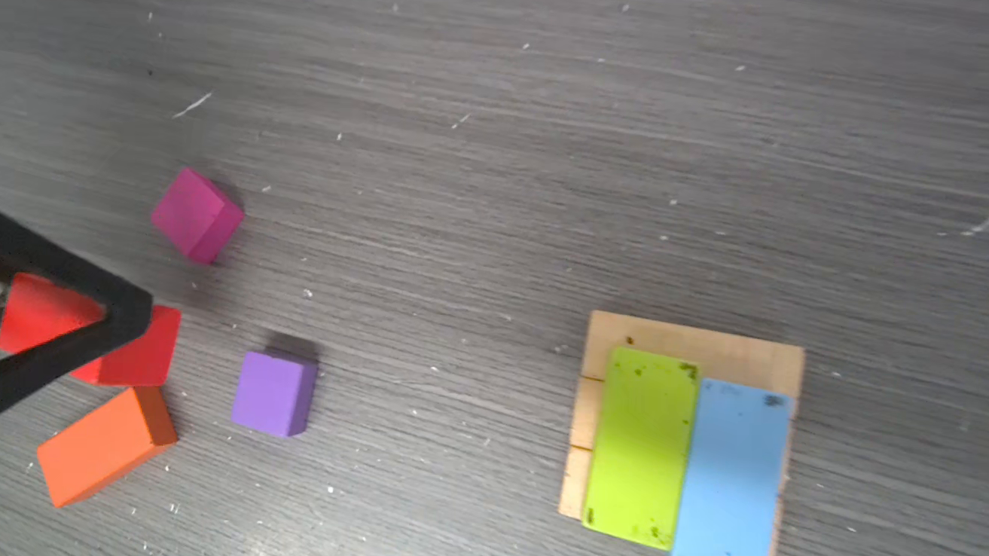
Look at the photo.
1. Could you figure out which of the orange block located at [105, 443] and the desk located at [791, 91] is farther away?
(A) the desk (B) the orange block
(B) the orange block
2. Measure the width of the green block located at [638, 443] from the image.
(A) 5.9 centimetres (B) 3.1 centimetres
(B) 3.1 centimetres
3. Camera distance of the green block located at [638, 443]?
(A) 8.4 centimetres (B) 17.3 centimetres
(B) 17.3 centimetres
